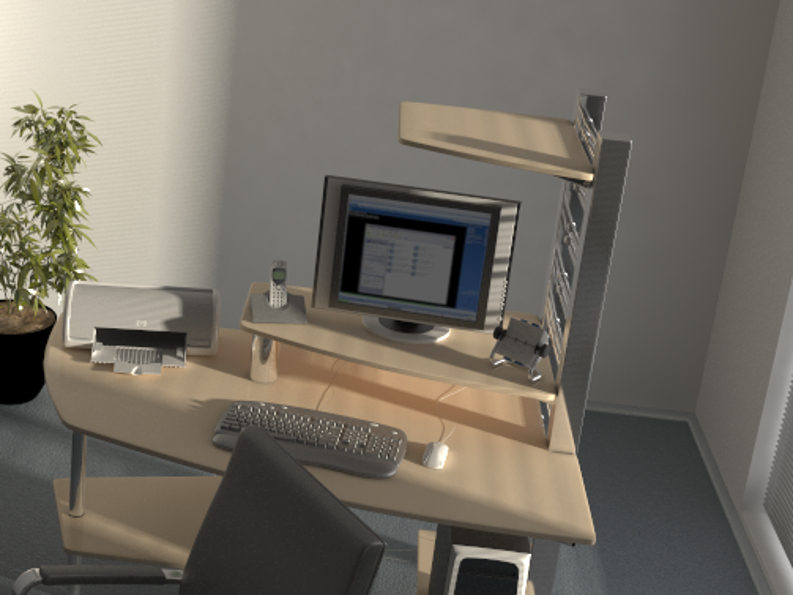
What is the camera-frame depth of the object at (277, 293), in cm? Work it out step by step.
Edges: (279, 259), (278, 323)
Physical size parallel to the image plane: about 17.5 cm
Size in the image = sqrt((279 - 278)^2 + (323 - 259)^2) = 64 px
Focal length: about 1400 px
Distance = focal length * physical size / size in the image = 1400 * 17.5 / 64 = 382.8 cm
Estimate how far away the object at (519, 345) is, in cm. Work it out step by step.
Edges: (512, 317), (537, 380)
Physical size parallel to the image plane: about 17.6 cm
Size in the image = sqrt((537 - 512)^2 + (380 - 317)^2) = 68 px
Distance = focal length * physical size / size in the image = 1400 * 17.6 / 68 = 362.4 cm
